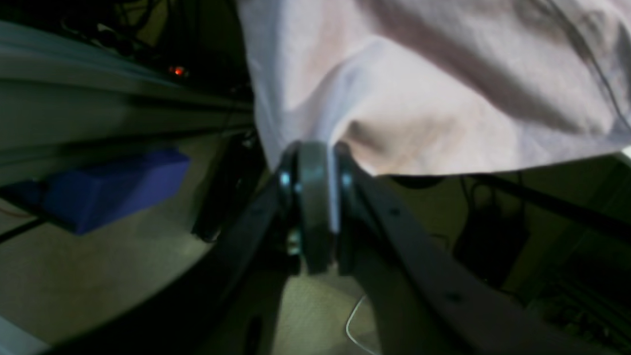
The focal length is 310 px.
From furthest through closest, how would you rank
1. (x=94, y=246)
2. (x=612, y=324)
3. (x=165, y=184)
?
(x=94, y=246) > (x=612, y=324) > (x=165, y=184)

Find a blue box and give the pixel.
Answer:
[114,186]

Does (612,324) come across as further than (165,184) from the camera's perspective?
Yes

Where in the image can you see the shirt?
(446, 68)

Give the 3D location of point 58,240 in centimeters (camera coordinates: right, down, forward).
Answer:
(-77.0, 19.0, 95.9)

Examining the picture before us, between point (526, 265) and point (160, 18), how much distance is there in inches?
51.74

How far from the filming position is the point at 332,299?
102.4 centimetres

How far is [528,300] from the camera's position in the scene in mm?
976

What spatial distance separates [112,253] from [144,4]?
2.324ft

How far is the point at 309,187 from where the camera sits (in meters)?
0.091

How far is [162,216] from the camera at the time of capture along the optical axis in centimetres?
94.4

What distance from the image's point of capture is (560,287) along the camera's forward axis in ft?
2.970

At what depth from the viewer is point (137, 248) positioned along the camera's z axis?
3.161 ft

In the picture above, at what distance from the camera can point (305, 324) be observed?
3.419 ft

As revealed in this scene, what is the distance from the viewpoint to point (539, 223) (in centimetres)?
96.4

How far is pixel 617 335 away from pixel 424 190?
1.916ft

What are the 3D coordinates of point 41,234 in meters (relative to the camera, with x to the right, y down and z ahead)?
(-0.813, 0.170, 0.951)

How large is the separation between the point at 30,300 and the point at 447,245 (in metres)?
1.331

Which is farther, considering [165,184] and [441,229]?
[441,229]
